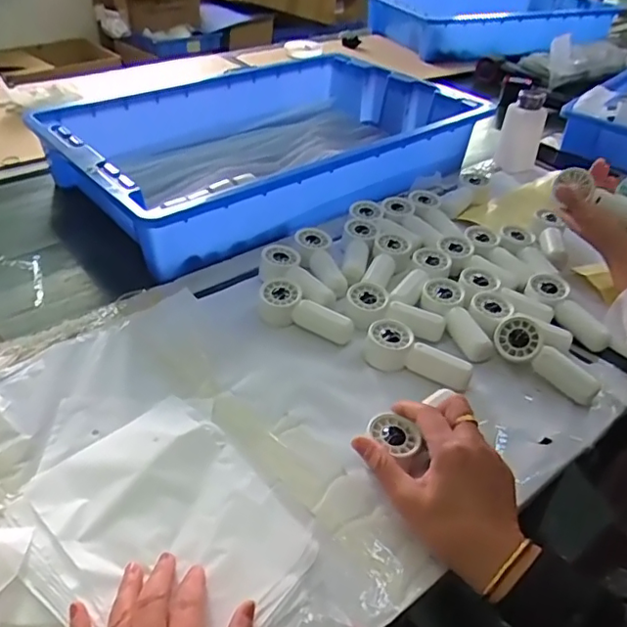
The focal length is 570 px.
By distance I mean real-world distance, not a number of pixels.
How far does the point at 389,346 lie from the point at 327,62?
79.1 centimetres

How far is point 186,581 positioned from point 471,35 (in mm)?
1497

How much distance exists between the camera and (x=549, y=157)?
101.6 centimetres

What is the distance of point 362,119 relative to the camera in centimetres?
117.7

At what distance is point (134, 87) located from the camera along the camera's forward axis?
1383 mm

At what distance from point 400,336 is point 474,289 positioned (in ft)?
0.431

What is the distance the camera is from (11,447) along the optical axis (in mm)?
484

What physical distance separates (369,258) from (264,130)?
1.540ft

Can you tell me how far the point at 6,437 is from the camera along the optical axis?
1.621 feet

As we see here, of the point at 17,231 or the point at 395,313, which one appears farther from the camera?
the point at 17,231

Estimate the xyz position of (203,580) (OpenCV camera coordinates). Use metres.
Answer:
(-0.075, 0.184, 0.389)

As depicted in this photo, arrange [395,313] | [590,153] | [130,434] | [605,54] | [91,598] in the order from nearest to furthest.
[91,598]
[130,434]
[395,313]
[590,153]
[605,54]

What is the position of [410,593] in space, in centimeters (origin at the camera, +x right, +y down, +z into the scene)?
(7.0, 20.4, 41.4)

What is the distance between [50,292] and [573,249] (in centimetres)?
67.5

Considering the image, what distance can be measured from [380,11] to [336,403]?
1512mm

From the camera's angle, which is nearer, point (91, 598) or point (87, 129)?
point (91, 598)

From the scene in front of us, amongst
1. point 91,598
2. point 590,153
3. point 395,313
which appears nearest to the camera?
point 91,598

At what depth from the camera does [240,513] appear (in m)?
0.444

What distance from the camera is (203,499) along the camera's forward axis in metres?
0.455

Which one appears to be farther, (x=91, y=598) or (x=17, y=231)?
(x=17, y=231)

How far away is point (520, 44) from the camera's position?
4.721ft

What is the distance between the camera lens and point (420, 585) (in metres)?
0.419

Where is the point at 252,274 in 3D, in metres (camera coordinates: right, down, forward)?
(-0.075, -0.049, 0.702)
